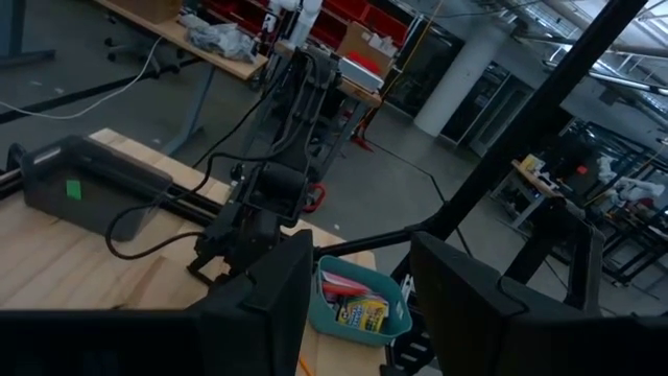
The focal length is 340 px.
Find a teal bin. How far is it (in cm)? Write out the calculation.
Location: (398, 324)
Endpoints: (352, 340), (371, 270)
Apparent size = sqrt((371 - 352)**2 + (340 - 270)**2) = 73 px
Actual size ~ 15.5 cm
Distance = focal length * actual size / apparent size = 340 * 15.5 / 73 = 72.2 cm
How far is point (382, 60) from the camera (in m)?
2.848
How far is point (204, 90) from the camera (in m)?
2.346
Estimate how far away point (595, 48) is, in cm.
52.6
